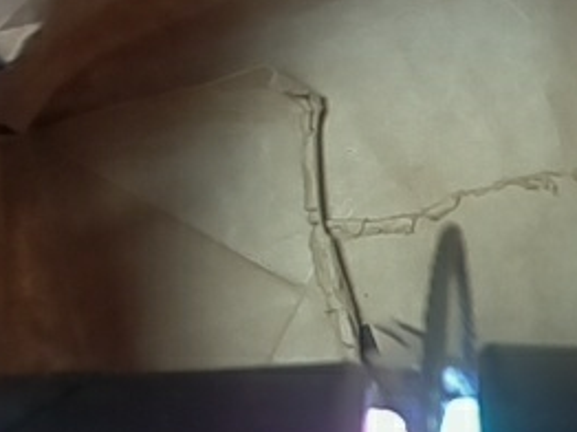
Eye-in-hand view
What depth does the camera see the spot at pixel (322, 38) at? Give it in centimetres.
22.6cm.

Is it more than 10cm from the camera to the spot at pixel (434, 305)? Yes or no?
Yes.

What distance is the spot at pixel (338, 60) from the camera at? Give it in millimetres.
225mm.

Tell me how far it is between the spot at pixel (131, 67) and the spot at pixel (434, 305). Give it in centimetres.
12.1cm.

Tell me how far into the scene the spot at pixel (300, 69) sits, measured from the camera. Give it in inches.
9.0in.

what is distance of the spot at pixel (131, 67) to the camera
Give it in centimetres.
23.7cm.

